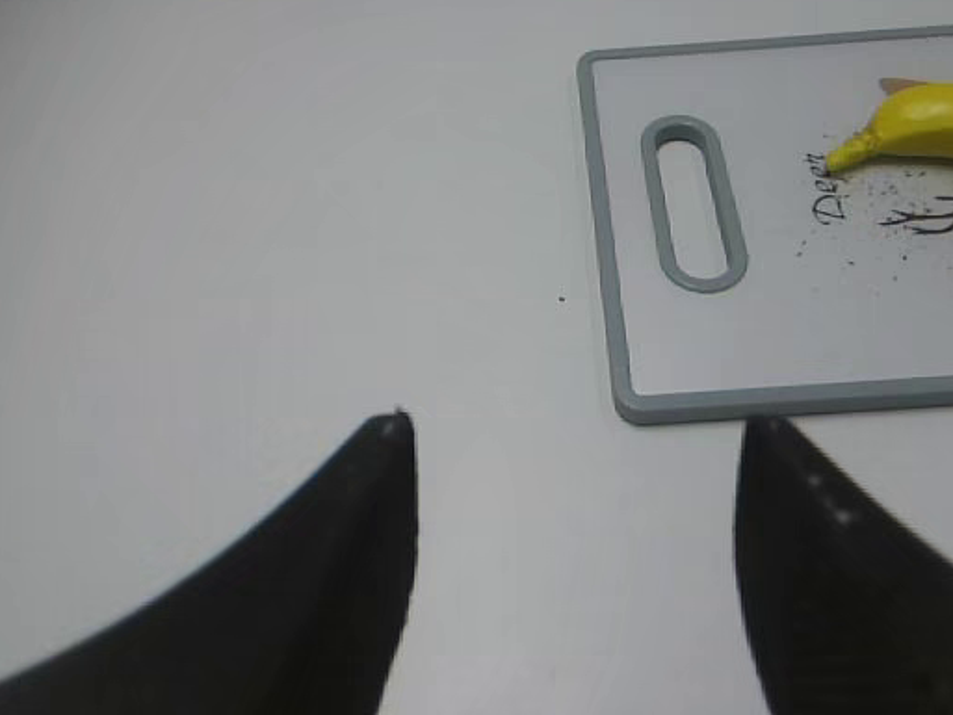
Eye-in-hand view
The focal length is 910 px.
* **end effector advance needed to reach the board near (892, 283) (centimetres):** 27.2
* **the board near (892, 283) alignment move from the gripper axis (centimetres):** 14.3 to the right and 8.6 down
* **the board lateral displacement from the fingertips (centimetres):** 14.3 to the right
